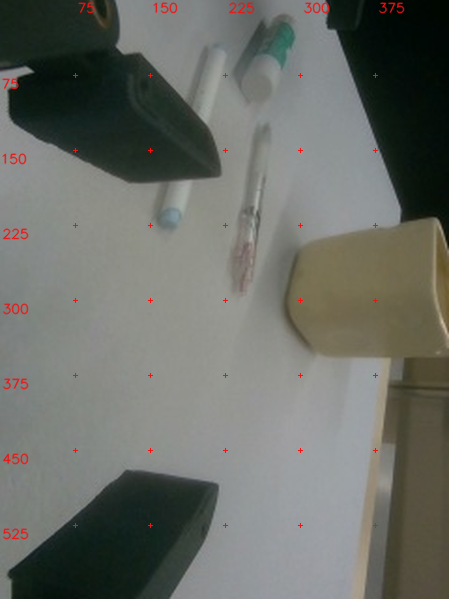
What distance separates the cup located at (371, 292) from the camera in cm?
27.4
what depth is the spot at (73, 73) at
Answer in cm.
6.2
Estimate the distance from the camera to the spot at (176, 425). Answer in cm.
22.4
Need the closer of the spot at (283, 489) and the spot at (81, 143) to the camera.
spot at (81, 143)
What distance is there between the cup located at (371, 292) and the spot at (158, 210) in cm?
15.2
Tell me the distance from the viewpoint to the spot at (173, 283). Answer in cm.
22.9
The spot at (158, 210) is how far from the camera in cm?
22.5
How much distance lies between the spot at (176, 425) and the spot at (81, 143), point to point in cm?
17.8
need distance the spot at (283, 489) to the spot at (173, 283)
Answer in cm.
18.4
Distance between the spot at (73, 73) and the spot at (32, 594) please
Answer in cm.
8.5
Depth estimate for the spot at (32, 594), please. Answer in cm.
6.9
